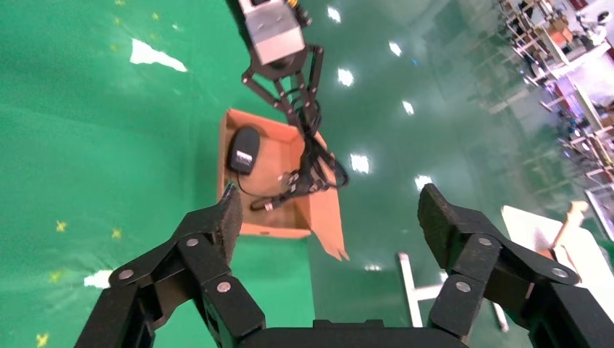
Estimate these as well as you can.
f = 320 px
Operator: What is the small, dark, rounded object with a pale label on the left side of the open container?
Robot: A computer mouse
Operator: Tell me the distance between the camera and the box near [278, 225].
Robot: about 26.3 inches
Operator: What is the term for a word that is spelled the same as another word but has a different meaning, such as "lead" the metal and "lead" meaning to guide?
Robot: A homograph
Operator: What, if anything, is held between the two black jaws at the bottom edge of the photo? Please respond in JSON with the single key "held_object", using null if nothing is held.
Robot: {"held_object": null}
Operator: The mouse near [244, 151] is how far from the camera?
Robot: about 25.5 inches
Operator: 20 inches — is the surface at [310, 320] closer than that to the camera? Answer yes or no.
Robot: no
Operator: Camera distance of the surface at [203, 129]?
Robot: about 26.2 inches
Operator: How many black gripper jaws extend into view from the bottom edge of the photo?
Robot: Two
